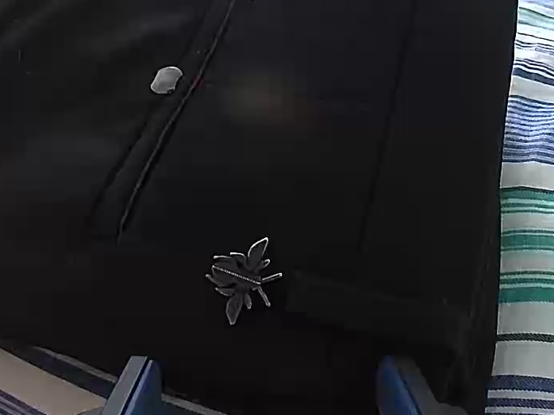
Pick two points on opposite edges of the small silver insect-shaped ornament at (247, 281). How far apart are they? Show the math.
Physical size ≈ 1.7 cm
Endpoints: (216, 293), (273, 272)
Size in the image = √((273 − 216)² + (293 − 272)²) = 61 px
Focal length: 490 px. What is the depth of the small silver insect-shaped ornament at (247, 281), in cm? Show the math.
Depth = focal length × physical size / size in the image = 490 × 1.7 / 61 = 13.7 cm
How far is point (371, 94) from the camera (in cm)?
15.0
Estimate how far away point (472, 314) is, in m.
0.120
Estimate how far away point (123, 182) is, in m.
0.156
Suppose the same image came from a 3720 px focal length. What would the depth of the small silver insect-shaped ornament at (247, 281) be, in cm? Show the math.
Depth = focal length × physical size / size in the image = 3720 × 1.7 / 61 = 103.7 cm
